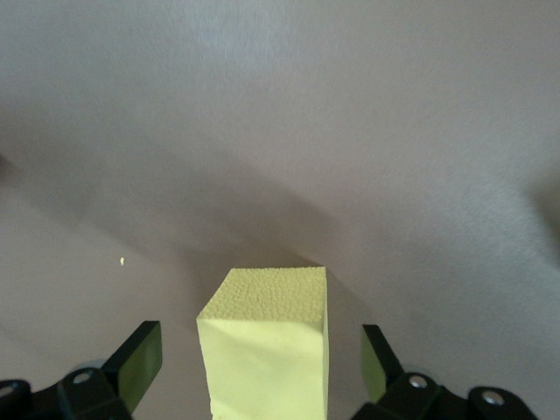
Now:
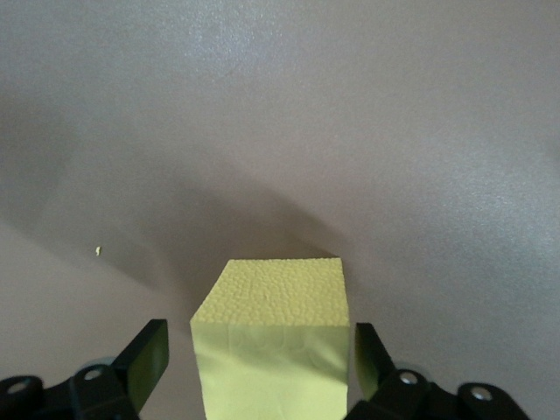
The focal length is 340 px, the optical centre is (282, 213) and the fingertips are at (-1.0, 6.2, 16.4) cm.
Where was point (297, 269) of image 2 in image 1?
[287, 276]
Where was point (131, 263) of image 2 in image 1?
[150, 270]
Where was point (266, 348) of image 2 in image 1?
[257, 342]
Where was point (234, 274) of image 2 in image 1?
[234, 280]
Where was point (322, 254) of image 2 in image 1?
[310, 263]
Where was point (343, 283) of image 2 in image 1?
[323, 288]
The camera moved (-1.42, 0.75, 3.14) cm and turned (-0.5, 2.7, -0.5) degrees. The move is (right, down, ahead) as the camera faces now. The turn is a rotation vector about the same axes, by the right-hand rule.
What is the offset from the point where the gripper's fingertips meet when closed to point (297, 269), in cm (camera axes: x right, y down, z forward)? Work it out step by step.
Same point in image 1: (287, 276)
Lens distortion: small
Without the rotation = (287, 276) rotated by (0.5, -2.7, 0.5) degrees = (270, 273)
Disparity in x = 270 - 297 = -27 px
Pixels from centre = 270 - 282 = -12 px
Depth = (focal length × move right - pixels from centre × move ahead) / disparity = (340 × (-1.42) - (-12) × 3.14) / (-27) = (-482.8 - (-37.68)) / (-27) = -445.12 / (-27) = 16.5 cm
Right of the camera = (x - centre x) × depth / focal length = (297 - 282) × 16.5 / 340 = 0.7 cm
Down from the camera = (y - centre y) × depth / focal length = (269 - 213) × 16.5 / 340 = 2.7 cm
Offset = (right, down, depth) - fingertips = (0.7, 2.7, 16.5) - (-1.0, 6.2, 16.4) = (1.7, -3.5, 0.1) cm
Between the fingers? no
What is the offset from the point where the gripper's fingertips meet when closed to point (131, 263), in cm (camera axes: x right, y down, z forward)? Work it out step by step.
Same point in image 1: (150, 270)
Lens distortion: small
Without the rotation = (150, 270) rotated by (0.5, -2.7, 0.5) degrees = (131, 267)
Disparity in y = 267 - 263 = 4 px, too small to triangulate
Depth ≈ 19.5 cm
Right of the camera = (x - centre x) × depth / focal length = (131 - 282) × 19.5 / 340 = -8.7 cm
Down from the camera = (y - centre y) × depth / focal length = (263 - 213) × 19.5 / 340 = 2.9 cm
Offset = (right, down, depth) - fingertips = (-8.7, 2.9, 19.5) - (-1.0, 6.2, 16.4) = (-7.7, -3.3, 3.1) cm
Between the fingers? no
